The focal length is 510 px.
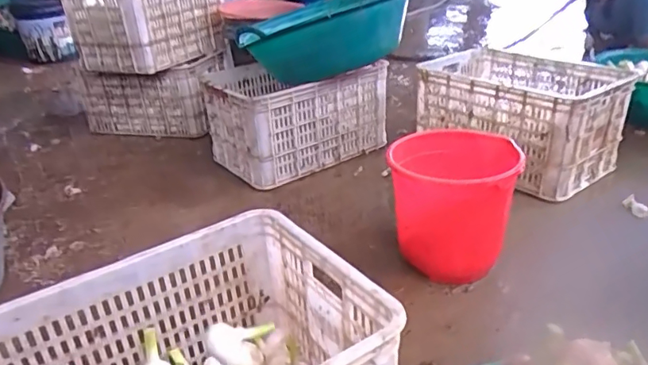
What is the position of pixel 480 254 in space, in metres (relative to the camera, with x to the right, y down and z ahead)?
(0.337, 0.154, 1.090)

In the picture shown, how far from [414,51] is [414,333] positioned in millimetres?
2057

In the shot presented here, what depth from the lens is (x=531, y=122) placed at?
1.366 metres

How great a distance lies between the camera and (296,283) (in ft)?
2.692

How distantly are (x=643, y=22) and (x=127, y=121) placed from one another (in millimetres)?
2171

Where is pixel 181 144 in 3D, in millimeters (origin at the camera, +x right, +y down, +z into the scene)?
(-565, -150, 2015)

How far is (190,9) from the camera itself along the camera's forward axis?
80.56 inches

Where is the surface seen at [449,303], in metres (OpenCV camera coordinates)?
(0.260, 0.250, 1.050)

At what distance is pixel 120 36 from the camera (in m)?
1.842

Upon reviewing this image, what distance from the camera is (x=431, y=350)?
37.75 inches

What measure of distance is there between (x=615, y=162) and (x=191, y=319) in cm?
132.0

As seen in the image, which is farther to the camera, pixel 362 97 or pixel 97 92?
pixel 97 92

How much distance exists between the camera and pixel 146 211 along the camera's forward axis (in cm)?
161.5

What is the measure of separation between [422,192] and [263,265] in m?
0.350

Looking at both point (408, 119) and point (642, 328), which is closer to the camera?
point (642, 328)

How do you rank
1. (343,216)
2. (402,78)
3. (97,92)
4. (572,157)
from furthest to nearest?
(402,78) > (97,92) > (343,216) > (572,157)

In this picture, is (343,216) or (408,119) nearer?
(343,216)

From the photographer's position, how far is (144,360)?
31.70 inches

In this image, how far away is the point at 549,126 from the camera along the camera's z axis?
1318mm

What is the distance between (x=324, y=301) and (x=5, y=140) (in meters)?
2.394

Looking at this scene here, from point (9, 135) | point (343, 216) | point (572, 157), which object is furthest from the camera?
point (9, 135)

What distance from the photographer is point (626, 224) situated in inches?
51.74

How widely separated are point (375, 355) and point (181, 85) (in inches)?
63.36
